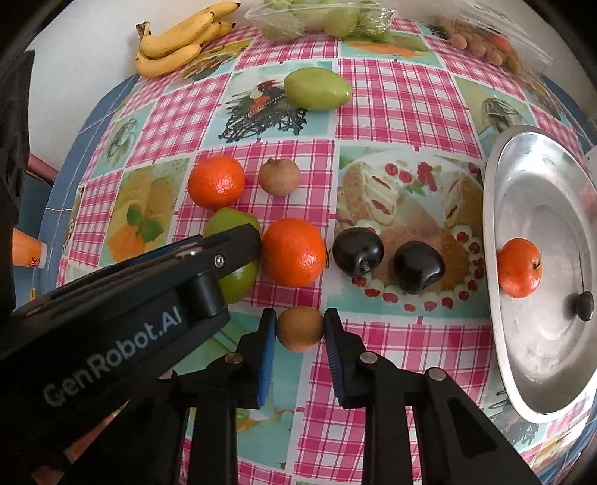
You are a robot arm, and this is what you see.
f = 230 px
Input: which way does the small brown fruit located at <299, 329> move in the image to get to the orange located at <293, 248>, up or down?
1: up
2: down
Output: 1
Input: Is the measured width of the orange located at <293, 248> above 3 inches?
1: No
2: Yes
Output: 1
